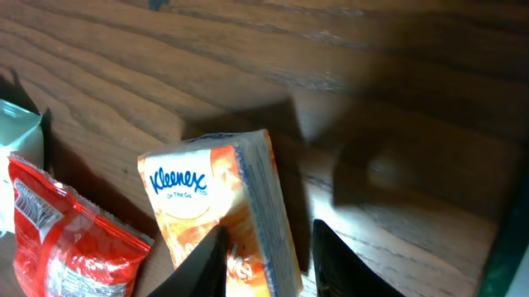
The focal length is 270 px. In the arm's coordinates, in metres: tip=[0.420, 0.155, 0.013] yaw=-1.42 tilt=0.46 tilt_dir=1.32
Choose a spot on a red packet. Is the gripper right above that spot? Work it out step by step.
Red packet: at (81, 252)
Spot straight below the gripper: (261, 245)
Gap right in the image ≈ -0.112 m
Gap up in the image ≈ -0.038 m
Image right, in the arm's axes = (cos(yaw), sin(yaw)) = (cos(-1.42), sin(-1.42)) = (0.150, -0.989)
Image up, in the arm's axes = (-sin(yaw), cos(yaw)) = (0.989, 0.150)
Move = gap right × image right + gap up × image up = -0.112 × (0.150, -0.989) + (-0.038) × (0.989, 0.150) = (-0.054, 0.105) m
New position = tip + move = (0.420, 0.155) + (-0.054, 0.105) = (0.366, 0.260) m
Distance to move = √((-0.054)² + 0.105²) = 0.118 m
Lined up (within 0.02 m)? 0.118 ≥ 0.02, so no
